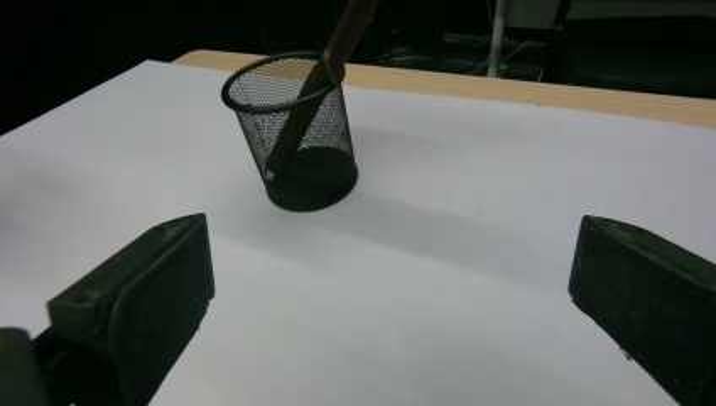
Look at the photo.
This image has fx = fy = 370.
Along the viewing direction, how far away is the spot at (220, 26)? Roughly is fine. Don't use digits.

One thousand four hundred twelve millimetres

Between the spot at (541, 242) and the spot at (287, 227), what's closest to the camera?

The spot at (541, 242)

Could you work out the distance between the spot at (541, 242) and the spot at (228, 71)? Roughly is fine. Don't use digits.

Four hundred sixty-eight millimetres

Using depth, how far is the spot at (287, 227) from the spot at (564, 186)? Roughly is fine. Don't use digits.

Two hundred eighteen millimetres

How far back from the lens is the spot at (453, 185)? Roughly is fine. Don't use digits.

Three hundred two millimetres

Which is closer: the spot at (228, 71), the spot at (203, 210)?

The spot at (203, 210)

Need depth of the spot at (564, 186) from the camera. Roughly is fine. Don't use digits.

Two hundred eighty-four millimetres

